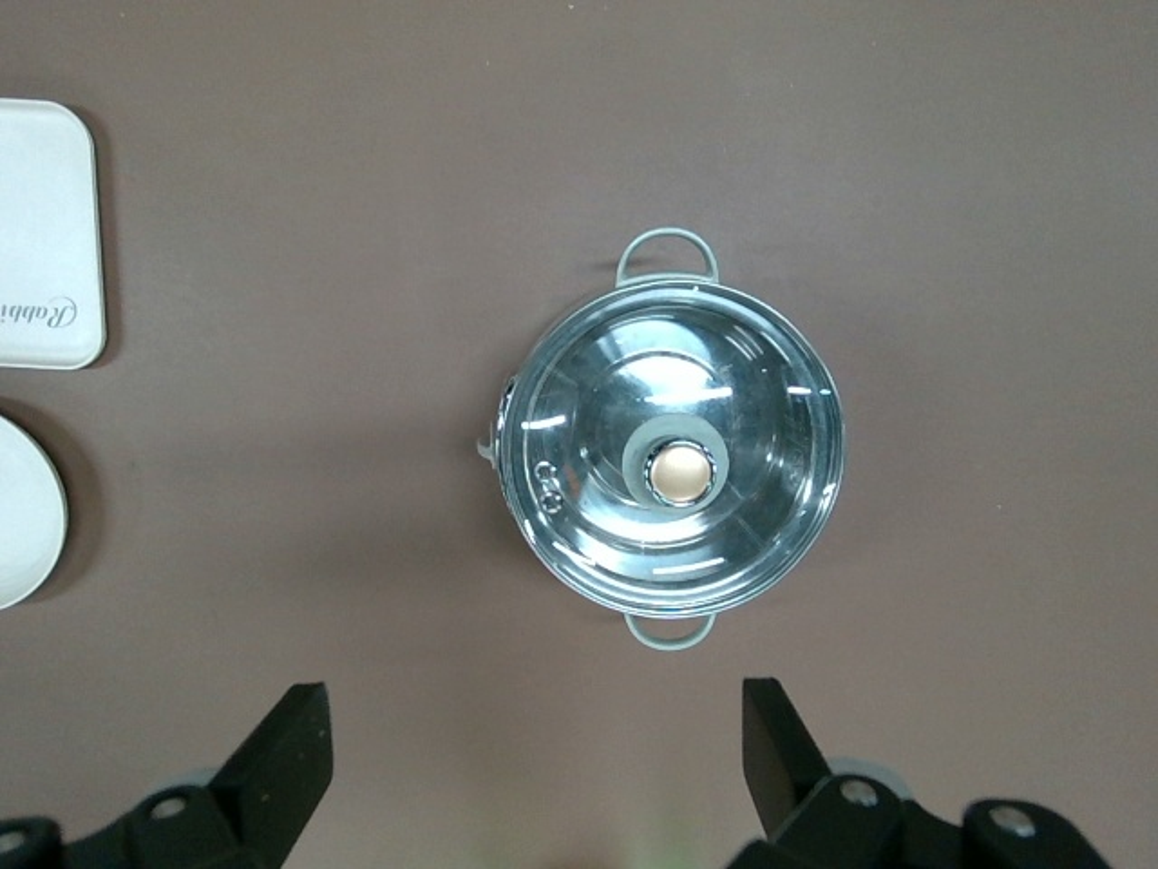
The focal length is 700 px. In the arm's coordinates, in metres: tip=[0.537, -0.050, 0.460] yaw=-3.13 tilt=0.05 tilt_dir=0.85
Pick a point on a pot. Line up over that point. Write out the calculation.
Pot: pixel (664, 451)
Spot straight below the gripper: (583, 431)
Offset right in the image ≈ 0.055 m
Offset up in the image ≈ 0.005 m (measured in the arm's xy plane; from this camera angle, the point appears below the landing spot)
Image right, in the arm's axes = (cos(yaw), sin(yaw)) = (cos(-3.13), sin(-3.13)) = (-1.000, -0.012)
Image up, in the arm's axes = (-sin(yaw), cos(yaw)) = (0.012, -1.000)
Move = offset right × image right + offset up × image up = 0.055 × (-1.000, -0.012) + 0.005 × (0.012, -1.000) = (-0.055, -0.006) m
Goal = tip + move = (0.537, -0.050) + (-0.055, -0.006) = (0.482, -0.056) m
Length of the move = √((-0.055)² + (-0.006)²) = 0.055 m
Lined up before moving (within 0.02 m)? 0.055 ≥ 0.02, so no
